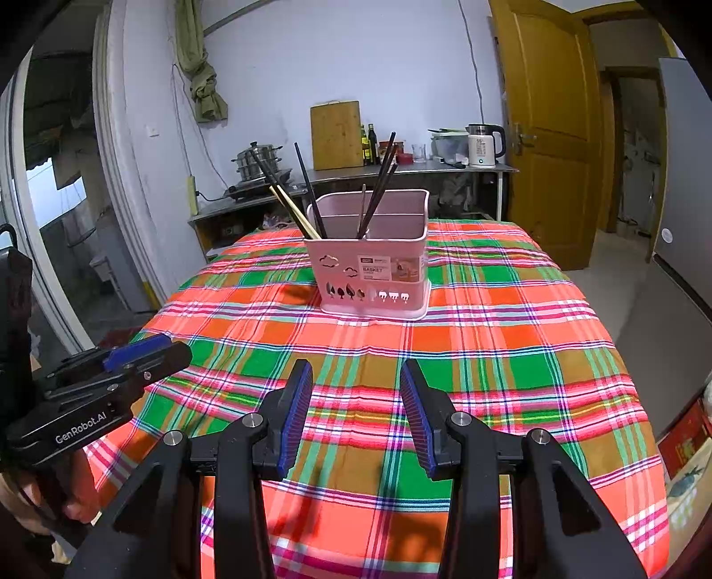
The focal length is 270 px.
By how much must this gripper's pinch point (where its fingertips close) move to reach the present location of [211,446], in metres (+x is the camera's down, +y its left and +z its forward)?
(0.008, 0.044, -0.063)

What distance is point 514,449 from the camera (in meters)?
0.064

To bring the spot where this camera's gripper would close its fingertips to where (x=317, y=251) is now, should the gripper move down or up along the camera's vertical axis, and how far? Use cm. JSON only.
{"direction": "up", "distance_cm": 9.4}

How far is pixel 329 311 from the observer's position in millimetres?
380

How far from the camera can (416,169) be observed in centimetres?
125.7

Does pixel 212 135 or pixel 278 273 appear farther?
pixel 212 135

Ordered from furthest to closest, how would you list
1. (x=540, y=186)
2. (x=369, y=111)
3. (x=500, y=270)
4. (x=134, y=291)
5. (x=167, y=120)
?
(x=134, y=291), (x=369, y=111), (x=540, y=186), (x=167, y=120), (x=500, y=270)

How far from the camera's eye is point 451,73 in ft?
4.000

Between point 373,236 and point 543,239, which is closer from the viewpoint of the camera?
point 373,236

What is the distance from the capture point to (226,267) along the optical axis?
21.68 inches

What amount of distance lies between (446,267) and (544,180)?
145.2 centimetres

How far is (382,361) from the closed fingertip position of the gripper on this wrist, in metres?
0.166

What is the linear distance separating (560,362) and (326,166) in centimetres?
169.5

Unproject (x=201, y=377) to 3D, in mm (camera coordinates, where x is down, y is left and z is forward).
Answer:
(99, 193, 299)

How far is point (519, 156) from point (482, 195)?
1.305ft

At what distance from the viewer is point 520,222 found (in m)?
1.401

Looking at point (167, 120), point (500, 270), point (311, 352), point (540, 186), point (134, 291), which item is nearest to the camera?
point (311, 352)

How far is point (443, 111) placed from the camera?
4.529 feet

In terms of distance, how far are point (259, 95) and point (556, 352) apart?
198.8cm

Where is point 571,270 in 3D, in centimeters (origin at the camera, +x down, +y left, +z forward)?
(-21.7, -163.3, 157.3)

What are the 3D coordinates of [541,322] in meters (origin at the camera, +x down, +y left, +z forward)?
(0.030, -0.235, 0.284)

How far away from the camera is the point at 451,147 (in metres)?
1.337

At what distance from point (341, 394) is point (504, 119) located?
1.995m

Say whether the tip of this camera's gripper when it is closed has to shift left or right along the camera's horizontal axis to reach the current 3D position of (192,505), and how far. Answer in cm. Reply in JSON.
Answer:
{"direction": "left", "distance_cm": 4.4}

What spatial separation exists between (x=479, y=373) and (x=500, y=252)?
0.268 m

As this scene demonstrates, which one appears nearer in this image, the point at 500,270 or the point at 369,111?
the point at 500,270

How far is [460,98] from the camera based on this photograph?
51.64 inches
